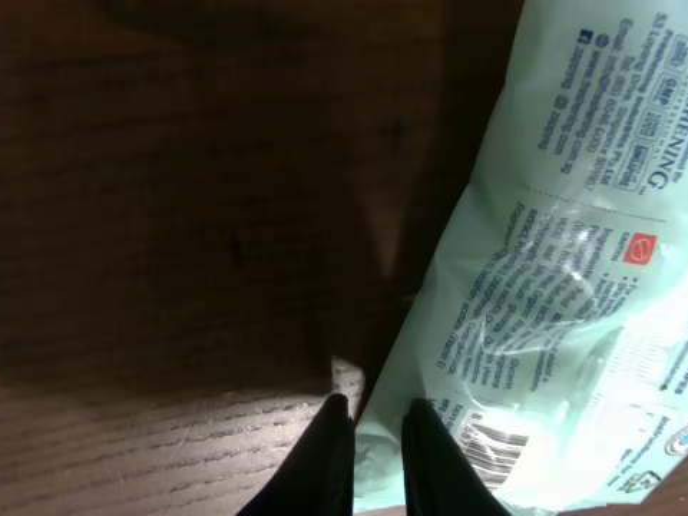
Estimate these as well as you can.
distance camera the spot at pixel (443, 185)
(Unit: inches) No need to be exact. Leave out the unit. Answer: 4
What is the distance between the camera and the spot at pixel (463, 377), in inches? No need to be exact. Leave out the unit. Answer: 3
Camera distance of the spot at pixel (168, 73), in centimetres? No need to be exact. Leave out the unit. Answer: 8
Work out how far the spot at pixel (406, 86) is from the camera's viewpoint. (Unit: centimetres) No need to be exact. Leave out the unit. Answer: 9
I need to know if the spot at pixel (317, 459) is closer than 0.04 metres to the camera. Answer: No
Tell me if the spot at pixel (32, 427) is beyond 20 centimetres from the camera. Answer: No
